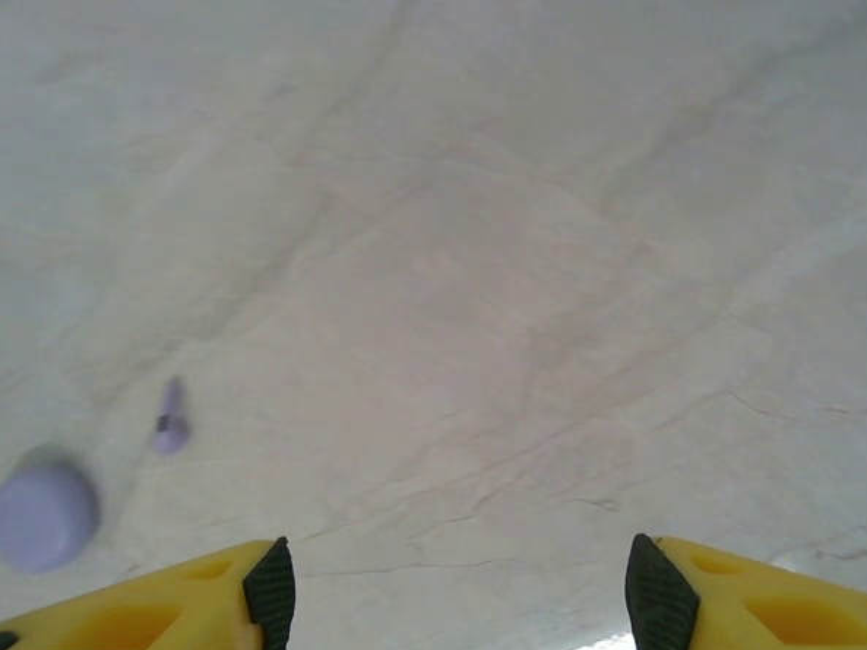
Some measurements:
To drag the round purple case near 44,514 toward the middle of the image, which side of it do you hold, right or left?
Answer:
right
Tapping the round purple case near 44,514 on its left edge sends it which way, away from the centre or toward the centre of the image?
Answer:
toward the centre
